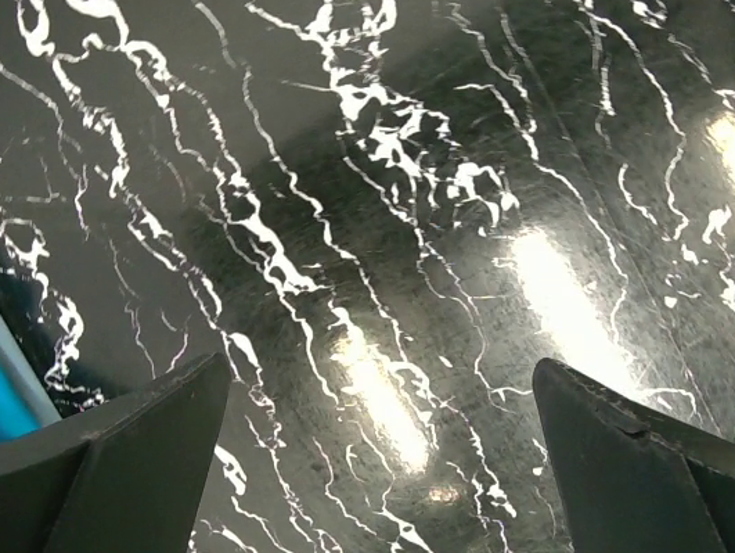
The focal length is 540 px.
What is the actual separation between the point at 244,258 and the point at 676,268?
271 millimetres

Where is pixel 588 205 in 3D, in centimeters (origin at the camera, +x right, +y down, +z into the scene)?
(13.5, -4.3, 32.5)

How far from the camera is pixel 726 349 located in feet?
1.06

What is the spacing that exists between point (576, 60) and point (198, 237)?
10.19 inches

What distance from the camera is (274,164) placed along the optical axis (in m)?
0.35

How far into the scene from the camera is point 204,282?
0.36 m

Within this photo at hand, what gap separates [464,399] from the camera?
0.35 m

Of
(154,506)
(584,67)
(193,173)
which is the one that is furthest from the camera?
(193,173)

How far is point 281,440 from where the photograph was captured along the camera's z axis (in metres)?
0.37

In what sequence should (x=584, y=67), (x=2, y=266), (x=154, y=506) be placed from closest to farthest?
(x=154, y=506) → (x=584, y=67) → (x=2, y=266)

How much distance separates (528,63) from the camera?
322mm

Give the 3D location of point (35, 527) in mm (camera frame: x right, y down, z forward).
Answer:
(-43, 32, 69)

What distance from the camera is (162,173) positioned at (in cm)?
35.8

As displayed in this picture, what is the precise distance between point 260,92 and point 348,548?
0.31 m

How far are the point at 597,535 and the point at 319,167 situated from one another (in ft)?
0.92

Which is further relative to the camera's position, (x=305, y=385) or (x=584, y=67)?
(x=305, y=385)

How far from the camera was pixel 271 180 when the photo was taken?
0.35m

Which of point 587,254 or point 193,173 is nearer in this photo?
point 587,254

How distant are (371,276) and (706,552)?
0.28m

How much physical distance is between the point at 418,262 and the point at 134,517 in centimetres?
26.3

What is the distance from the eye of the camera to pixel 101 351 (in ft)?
1.24

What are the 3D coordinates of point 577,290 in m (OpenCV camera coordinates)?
(0.131, 0.009, 0.331)

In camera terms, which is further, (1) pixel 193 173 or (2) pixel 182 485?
(1) pixel 193 173
